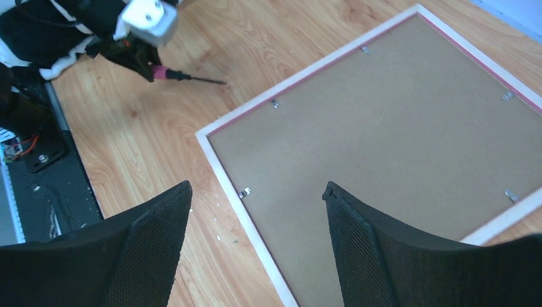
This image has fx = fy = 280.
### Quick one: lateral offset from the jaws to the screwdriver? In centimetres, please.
16.0 cm left

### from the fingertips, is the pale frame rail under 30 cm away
nope

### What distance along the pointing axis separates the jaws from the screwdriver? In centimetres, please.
29.3 cm

